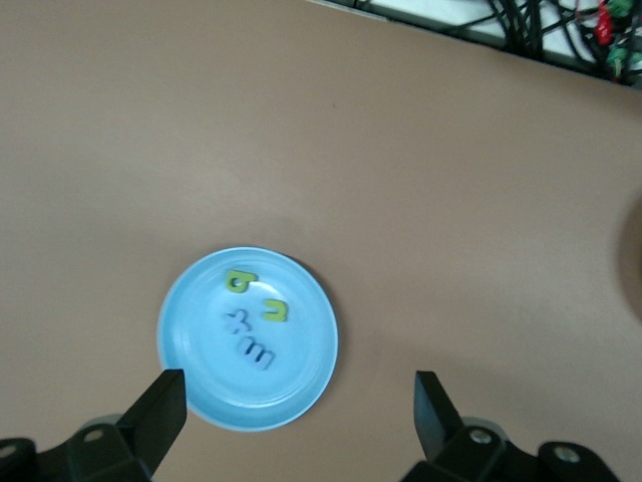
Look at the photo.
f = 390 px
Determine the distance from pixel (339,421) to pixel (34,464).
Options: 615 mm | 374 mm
374 mm

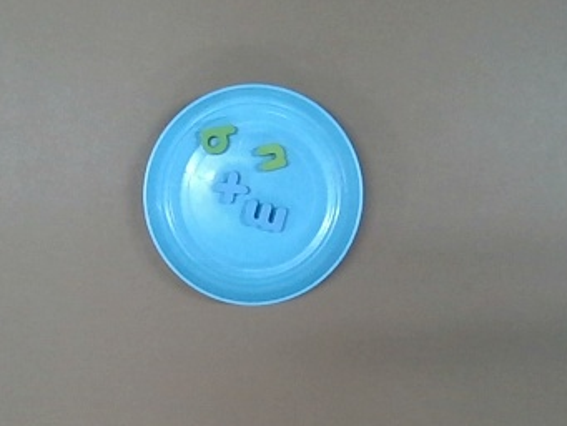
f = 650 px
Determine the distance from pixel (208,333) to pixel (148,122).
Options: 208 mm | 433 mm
208 mm

